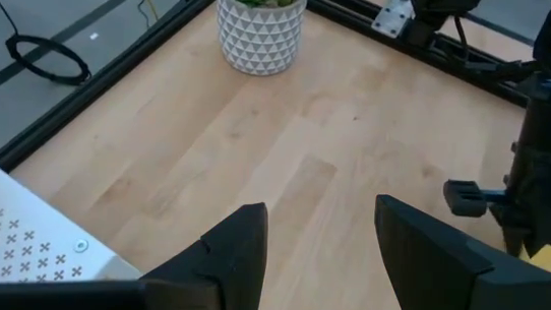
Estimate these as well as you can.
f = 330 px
the surface at (375, 298) z distance from camera: 0.374 metres
the surface at (492, 231)-the surface at (159, 275) closer to camera: the surface at (159, 275)
the surface at (34, 49) or the surface at (508, 93) in front: the surface at (508, 93)
the surface at (145, 142) camera depth: 0.451 metres
estimated depth of the surface at (4, 164): 0.402 metres
